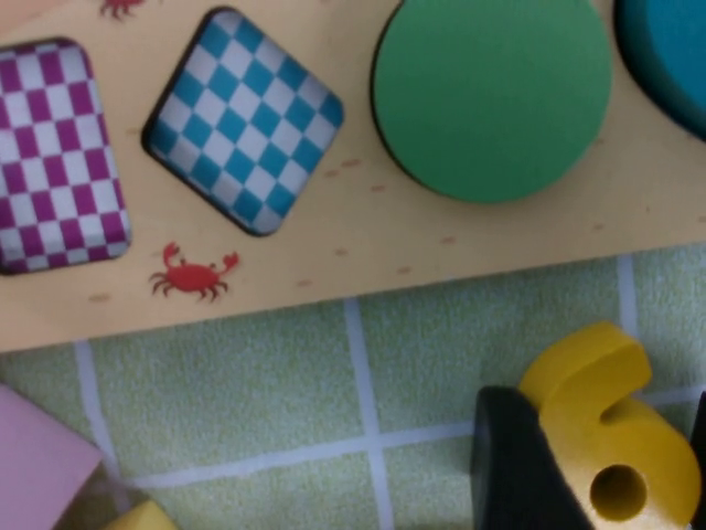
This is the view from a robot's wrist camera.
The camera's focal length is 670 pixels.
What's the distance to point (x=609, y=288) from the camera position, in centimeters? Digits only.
11.6
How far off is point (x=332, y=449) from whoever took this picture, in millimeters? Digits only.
120
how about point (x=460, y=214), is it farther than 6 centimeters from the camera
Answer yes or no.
yes
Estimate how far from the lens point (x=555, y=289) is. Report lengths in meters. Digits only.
0.115
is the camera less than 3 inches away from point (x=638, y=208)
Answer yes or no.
no
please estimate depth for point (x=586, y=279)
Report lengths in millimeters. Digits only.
115
